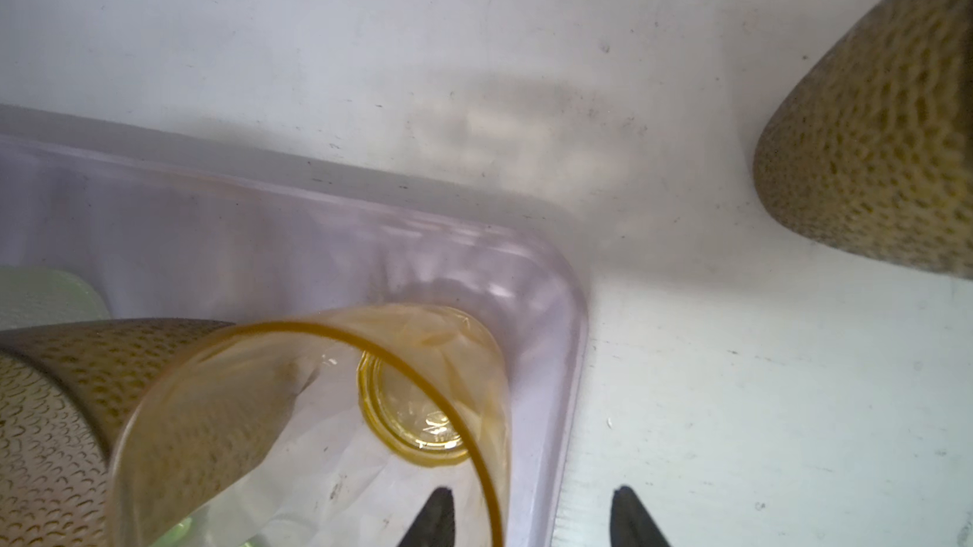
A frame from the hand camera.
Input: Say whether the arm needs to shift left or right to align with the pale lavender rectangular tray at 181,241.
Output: Left
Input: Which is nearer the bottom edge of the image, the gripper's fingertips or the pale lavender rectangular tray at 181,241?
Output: The gripper's fingertips
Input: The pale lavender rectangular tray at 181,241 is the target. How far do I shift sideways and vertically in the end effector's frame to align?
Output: Left 148 mm, up 26 mm
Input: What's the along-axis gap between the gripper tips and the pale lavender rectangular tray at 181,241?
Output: 97 mm
